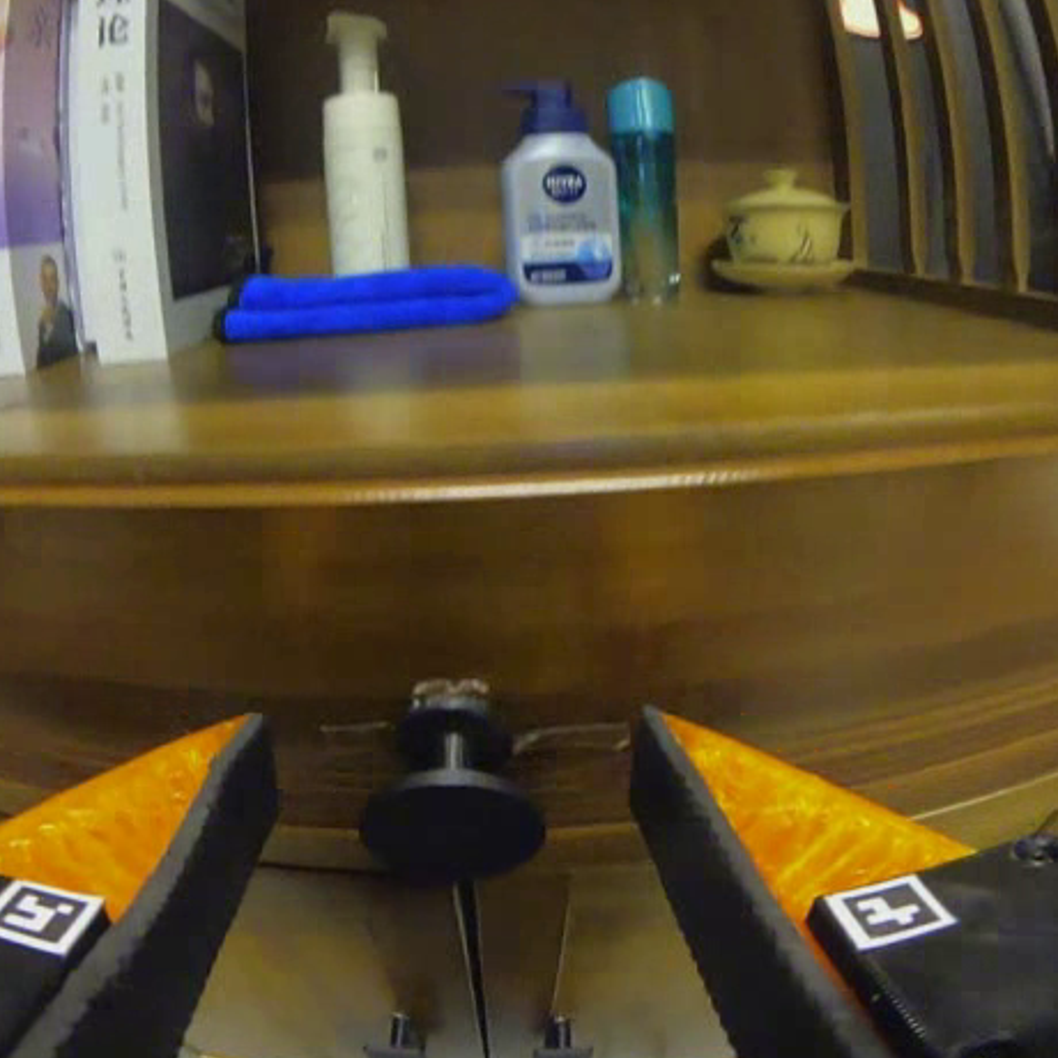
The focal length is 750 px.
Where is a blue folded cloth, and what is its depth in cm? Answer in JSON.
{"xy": [366, 302], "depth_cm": 34.1}
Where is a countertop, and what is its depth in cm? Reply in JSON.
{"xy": [585, 403], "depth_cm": 18.3}
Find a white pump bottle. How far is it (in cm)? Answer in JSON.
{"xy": [362, 150], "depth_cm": 36.7}
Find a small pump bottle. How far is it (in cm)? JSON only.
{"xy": [562, 208], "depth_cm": 37.1}
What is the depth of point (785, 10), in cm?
42.2
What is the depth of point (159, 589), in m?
0.159
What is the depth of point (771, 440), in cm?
15.2
